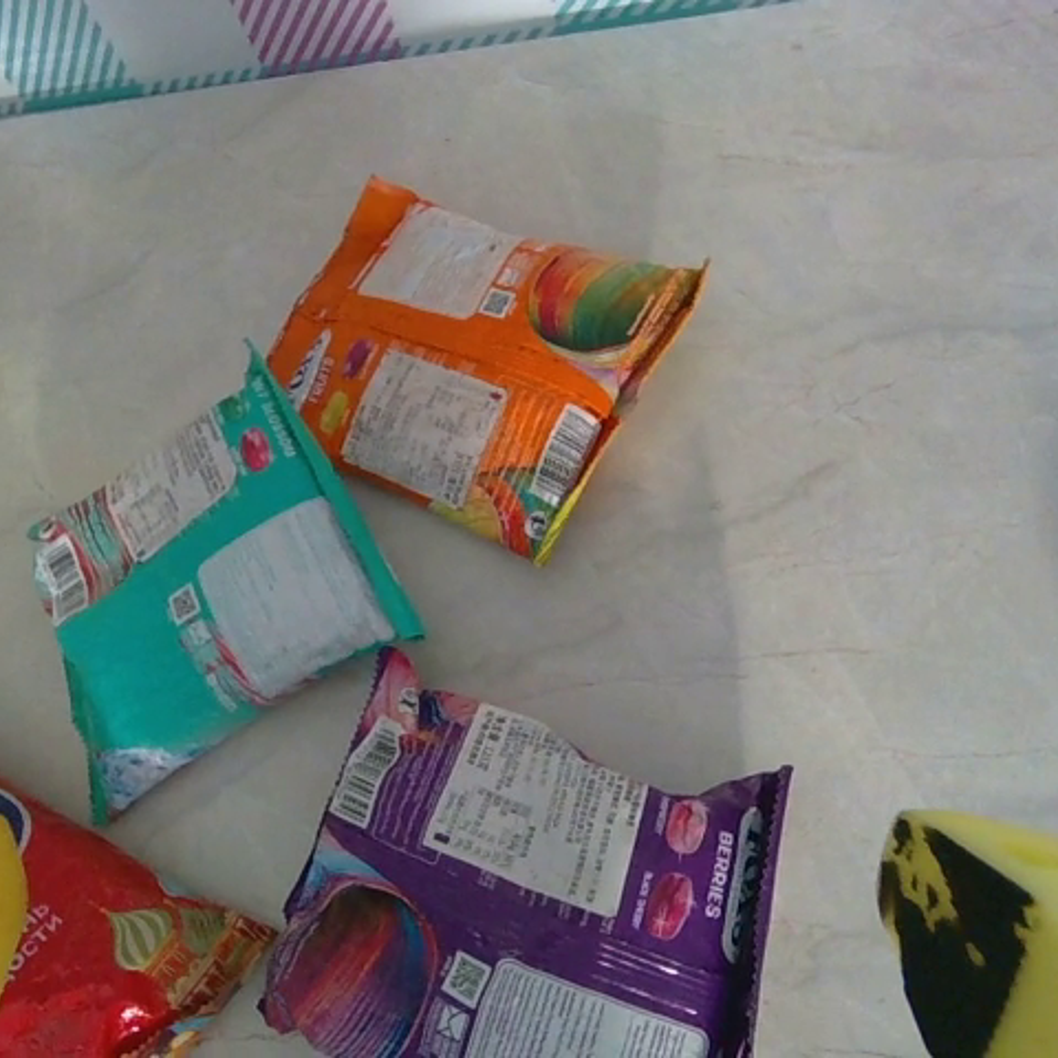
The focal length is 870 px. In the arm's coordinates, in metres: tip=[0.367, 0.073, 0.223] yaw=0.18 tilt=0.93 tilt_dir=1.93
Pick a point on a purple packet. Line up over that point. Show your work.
Purple packet: pixel (534, 882)
Where the gripper would land: (591, 913)
Offset right in the picture ≈ -0.016 m
Offset up in the picture ≈ 0.008 m
Picture right, in the arm's axes = (cos(yaw), sin(yaw)) = (cos(0.18), sin(0.18)) = (0.984, 0.179)
Picture up, in the arm's axes = (-sin(yaw), cos(yaw)) = (-0.179, 0.984)
Move = offset right * picture right + offset up * picture up = -0.016 * (0.984, 0.179) + 0.008 * (-0.179, 0.984) = (-0.017, 0.005) m
New position = tip + move = (0.367, 0.073) + (-0.017, 0.005) = (0.350, 0.078) m
Length of the move = sqrt((-0.017)^2 + 0.005^2) = 0.018 m
Lined up to begin with (within 0.02 m)? 0.018 < 0.02, so yes
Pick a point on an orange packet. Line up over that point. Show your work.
Orange packet: pixel (479, 364)
Where the gripper would land: (591, 913)
Offset right in the picture ≈ -0.026 m
Offset up in the picture ≈ 0.192 m
Picture right, in the arm's axes = (cos(yaw), sin(yaw)) = (cos(0.18), sin(0.18)) = (0.984, 0.179)
Picture up, in the arm's axes = (-sin(yaw), cos(yaw)) = (-0.179, 0.984)
Move = offset right * picture right + offset up * picture up = -0.026 * (0.984, 0.179) + 0.192 * (-0.179, 0.984) = (-0.060, 0.184) m
New position = tip + move = (0.367, 0.073) + (-0.060, 0.184) = (0.307, 0.257) m
Length of the move = sqrt((-0.060)^2 + 0.184^2) = 0.194 m
Lined up to begin with (within 0.02 m)? 0.194 >= 0.02, so no
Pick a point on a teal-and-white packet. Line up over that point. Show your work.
Teal-and-white packet: pixel (214, 585)
Where the gripper would land: (591, 913)
Offset right in the picture ≈ -0.127 m
Offset up in the picture ≈ 0.112 m
Picture right, in the arm's axes = (cos(yaw), sin(yaw)) = (cos(0.18), sin(0.18)) = (0.984, 0.179)
Picture up, in the arm's axes = (-sin(yaw), cos(yaw)) = (-0.179, 0.984)
Move = offset right * picture right + offset up * picture up = -0.127 * (0.984, 0.179) + 0.112 * (-0.179, 0.984) = (-0.145, 0.087) m
New position = tip + move = (0.367, 0.073) + (-0.145, 0.087) = (0.222, 0.160) m
Length of the move = sqrt((-0.145)^2 + 0.087^2) = 0.169 m
Lined up to begin with (within 0.02 m)? 0.169 >= 0.02, so no
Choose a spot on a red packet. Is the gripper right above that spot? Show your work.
Red packet: pixel (93, 937)
Where the gripper would land: (591, 913)
Offset right in the picture ≈ -0.160 m
Offset up in the picture ≈ -0.006 m
Picture right, in the arm's axes = (cos(yaw), sin(yaw)) = (cos(0.18), sin(0.18)) = (0.984, 0.179)
Picture up, in the arm's axes = (-sin(yaw), cos(yaw)) = (-0.179, 0.984)
Move = offset right * picture right + offset up * picture up = -0.160 * (0.984, 0.179) + (-0.006) * (-0.179, 0.984) = (-0.156, -0.035) m
New position = tip + move = (0.367, 0.073) + (-0.156, -0.035) = (0.211, 0.038) m
Length of the move = sqrt((-0.156)^2 + (-0.035)^2) = 0.160 m
Lined up (within 0.02 m)? 0.160 >= 0.02, so no
